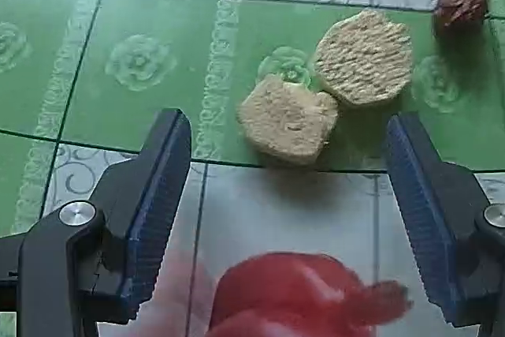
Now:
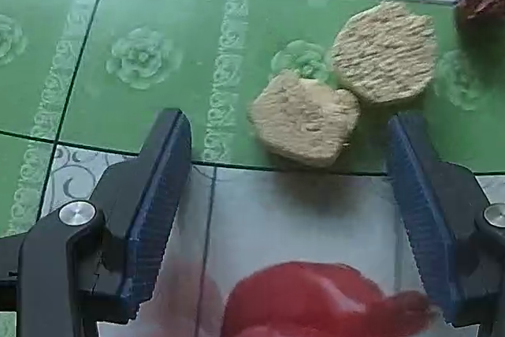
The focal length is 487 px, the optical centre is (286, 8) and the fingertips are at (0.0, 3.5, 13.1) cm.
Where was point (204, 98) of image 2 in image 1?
[197, 100]
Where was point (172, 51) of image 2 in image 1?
[167, 56]
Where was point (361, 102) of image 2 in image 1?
[340, 104]
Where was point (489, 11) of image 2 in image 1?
[465, 18]
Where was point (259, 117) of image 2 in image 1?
[246, 118]
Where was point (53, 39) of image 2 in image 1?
[55, 44]
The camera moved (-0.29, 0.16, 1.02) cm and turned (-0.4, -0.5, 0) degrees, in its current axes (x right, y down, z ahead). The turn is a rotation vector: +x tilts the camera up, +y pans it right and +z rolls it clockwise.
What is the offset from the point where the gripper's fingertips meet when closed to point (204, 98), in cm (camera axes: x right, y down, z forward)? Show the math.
Match in image 1: (197, 100)
Lens distortion: small
Corrected for the turn = (197, 100) rotated by (0.4, 0.5, 0) degrees = (201, 96)
Disparity in x = 201 - 204 = -3 px, too small to triangulate
Depth ≈ 13.6 cm
Right of the camera = (x - centre x) · depth / focal length = (204 - 286) · 13.6 / 487 = -2.3 cm
Down from the camera = (y - centre y) · depth / focal length = (98 - 8) · 13.6 / 487 = 2.5 cm
From the fingertips = (right, down, depth) - fingertips = (-2.3, 2.5, 13.6) - (0.0, 3.5, 13.1) = (-2.3, -1.0, 0.5) cm
Is that point where the fingertips would close? maybe
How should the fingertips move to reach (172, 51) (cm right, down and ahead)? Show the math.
Match in image 1: (167, 56)
Lens distortion: small
Corrected for the turn = (167, 56) rotated by (0.4, 0.5, 0) degrees = (172, 52)
Disparity in y = 52 - 51 = 1 px, too small to triangulate
Depth ≈ 14.3 cm
Right of the camera = (x - centre x) · depth / focal length = (172 - 286) · 14.3 / 487 = -3.3 cm
Down from the camera = (y - centre y) · depth / focal length = (51 - 8) · 14.3 / 487 = 1.3 cm
From the fingertips = (right, down, depth) - fingertips = (-3.3, 1.3, 14.3) - (0.0, 3.5, 13.1) = (-3.3, -2.2, 1.2) cm
Is that point where the fingertips would close? no
